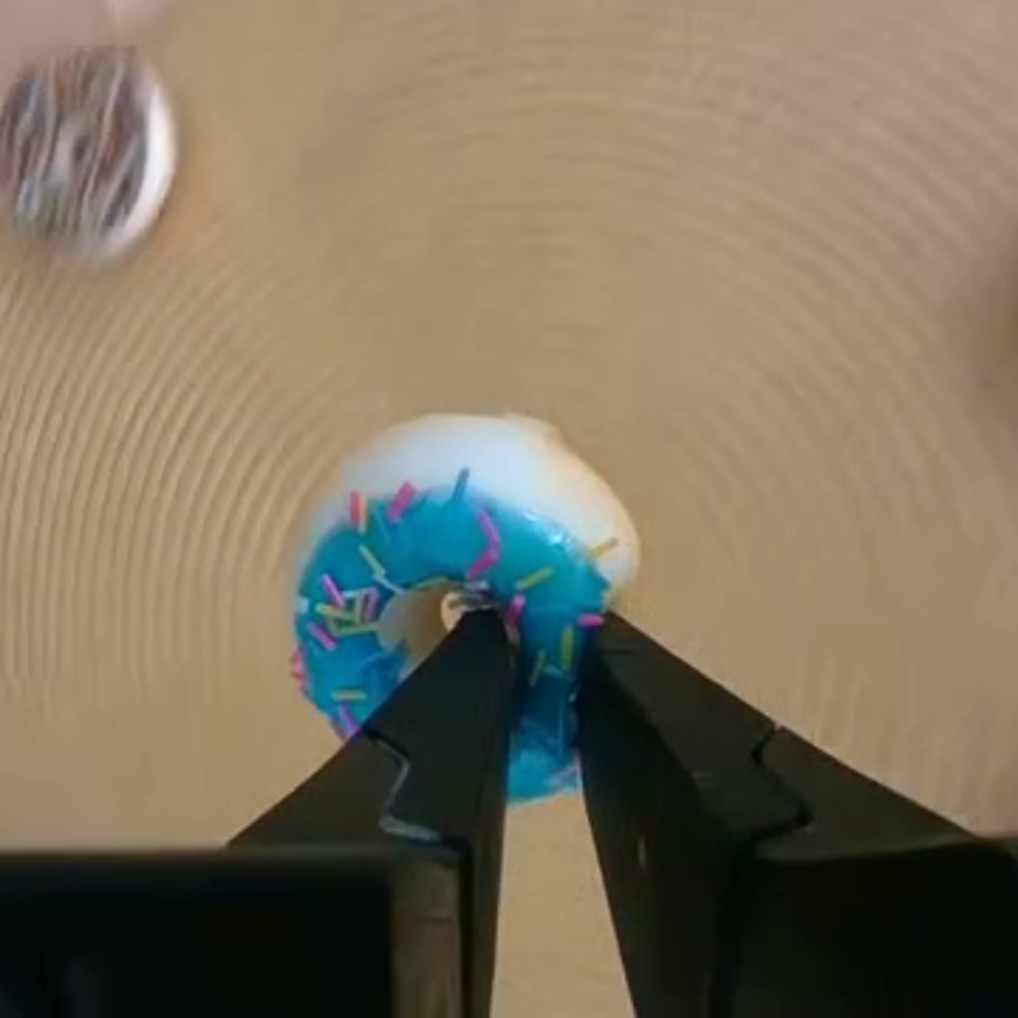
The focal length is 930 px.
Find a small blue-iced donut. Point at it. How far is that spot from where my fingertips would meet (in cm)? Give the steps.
Where the fingertips would meet: pixel (560, 663), depth ≈ 10.9 cm
Small blue-iced donut: pixel (470, 518), depth ≈ 10.0 cm
Forward = object depth - fingertip depth = 10.0 - 10.9 = -0.9 cm
Right of the fingertips ≈ -1.1 cm
Down from the fingertips ≈ -1.7 cm
Total distance = √(forward² + right² + down²) = √((-0.9)² + (-1.1)² + (-1.7)²) = 2.2 cm
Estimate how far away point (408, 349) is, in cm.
21.4
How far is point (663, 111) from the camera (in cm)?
19.4
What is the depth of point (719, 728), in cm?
7.5
